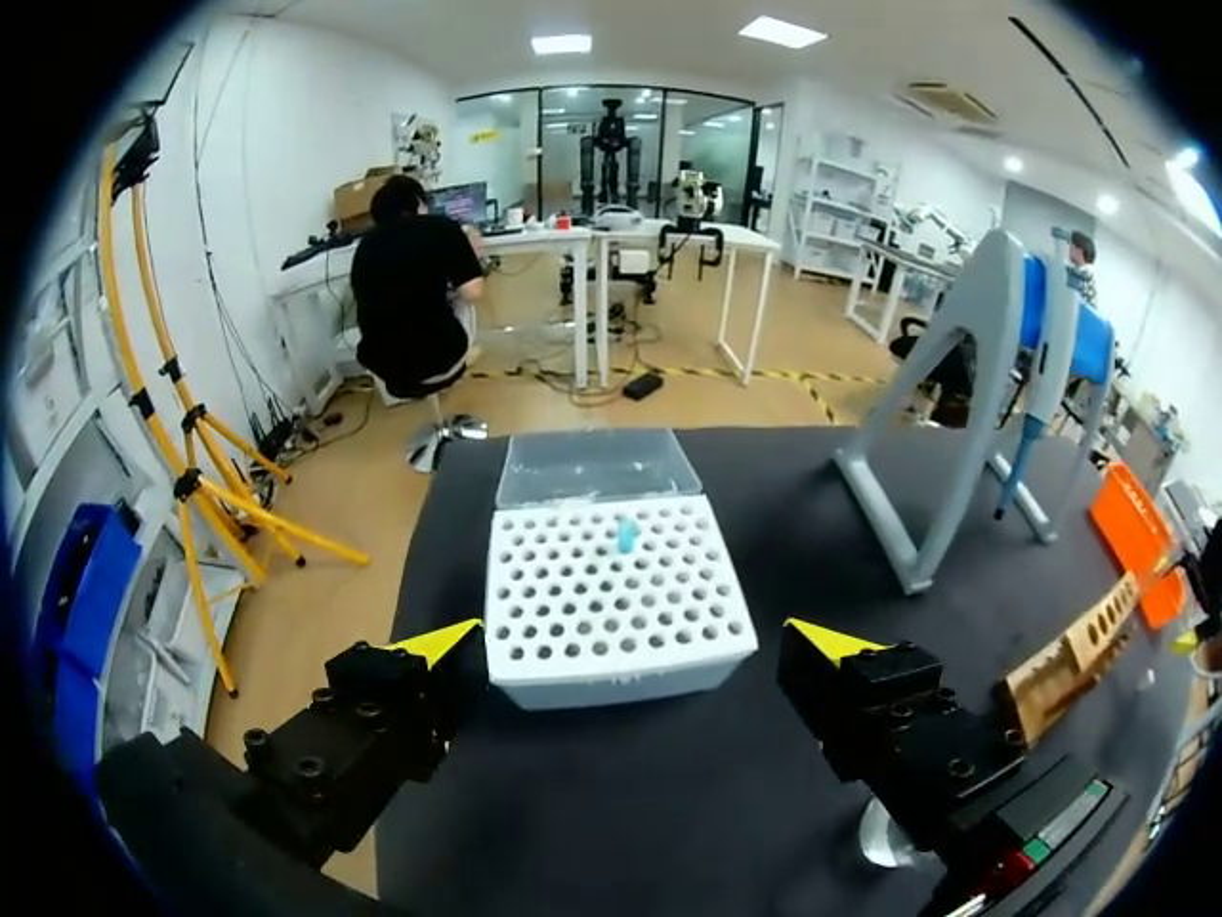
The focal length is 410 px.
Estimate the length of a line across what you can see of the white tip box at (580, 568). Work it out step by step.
True size ≈ 13.1 cm
Endpoints: (486, 577), (727, 555)
Size in pixels = √((727 - 486)² + (577 - 555)²) = 242 px
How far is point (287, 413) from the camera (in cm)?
161.4
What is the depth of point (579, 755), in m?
0.188
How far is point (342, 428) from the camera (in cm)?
161.2
